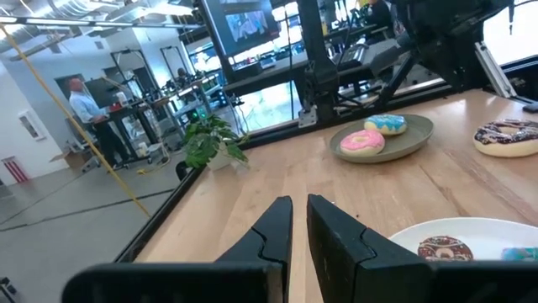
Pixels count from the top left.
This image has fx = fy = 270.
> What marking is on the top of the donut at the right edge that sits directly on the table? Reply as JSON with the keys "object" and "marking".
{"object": "donut", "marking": "light drizzle lines over dark icing"}
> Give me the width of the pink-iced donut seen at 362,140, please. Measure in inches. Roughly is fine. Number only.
3
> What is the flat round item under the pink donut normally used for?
Serving or holding food
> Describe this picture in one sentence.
A black gripper reaches over a wooden table holding plates of toy-like donuts and a potted plant, with a workshop or lab space in the background.
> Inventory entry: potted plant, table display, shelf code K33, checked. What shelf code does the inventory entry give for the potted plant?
K33
